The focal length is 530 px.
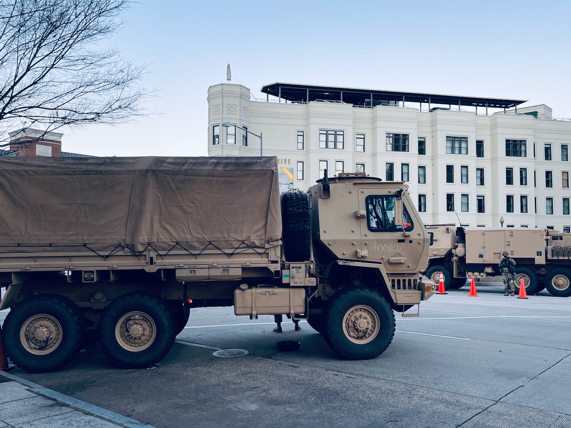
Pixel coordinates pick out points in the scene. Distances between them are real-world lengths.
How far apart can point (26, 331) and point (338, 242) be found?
5012 millimetres

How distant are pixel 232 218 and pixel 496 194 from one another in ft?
164

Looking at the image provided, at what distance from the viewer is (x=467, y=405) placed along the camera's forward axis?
6.14 meters

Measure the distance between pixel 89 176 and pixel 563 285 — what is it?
1901 cm

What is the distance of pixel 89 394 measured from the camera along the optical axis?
264 inches

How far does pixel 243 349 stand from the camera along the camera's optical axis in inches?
373

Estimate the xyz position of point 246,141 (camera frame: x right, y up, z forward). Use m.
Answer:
(-3.42, 6.35, 46.06)

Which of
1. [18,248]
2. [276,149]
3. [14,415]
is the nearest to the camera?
[14,415]

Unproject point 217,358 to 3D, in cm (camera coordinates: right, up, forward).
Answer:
(-113, -240, 871)

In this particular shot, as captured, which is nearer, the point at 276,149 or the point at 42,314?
the point at 42,314

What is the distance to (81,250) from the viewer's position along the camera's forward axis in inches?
309

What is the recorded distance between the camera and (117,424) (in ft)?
17.7

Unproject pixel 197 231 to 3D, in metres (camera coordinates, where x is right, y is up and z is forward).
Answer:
(-1.35, -0.27, 8.10)

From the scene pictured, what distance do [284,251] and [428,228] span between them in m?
15.9

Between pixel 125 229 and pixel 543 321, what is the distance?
397 inches

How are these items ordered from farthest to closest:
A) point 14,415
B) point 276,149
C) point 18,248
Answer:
point 276,149 → point 18,248 → point 14,415

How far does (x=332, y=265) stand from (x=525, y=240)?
1489 cm

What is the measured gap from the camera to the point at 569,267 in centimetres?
2095

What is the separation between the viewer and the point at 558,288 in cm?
2069

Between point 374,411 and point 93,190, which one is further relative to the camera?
point 93,190

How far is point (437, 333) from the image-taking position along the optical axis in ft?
35.7

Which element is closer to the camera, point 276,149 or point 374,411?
point 374,411

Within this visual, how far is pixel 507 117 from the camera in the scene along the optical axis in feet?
173
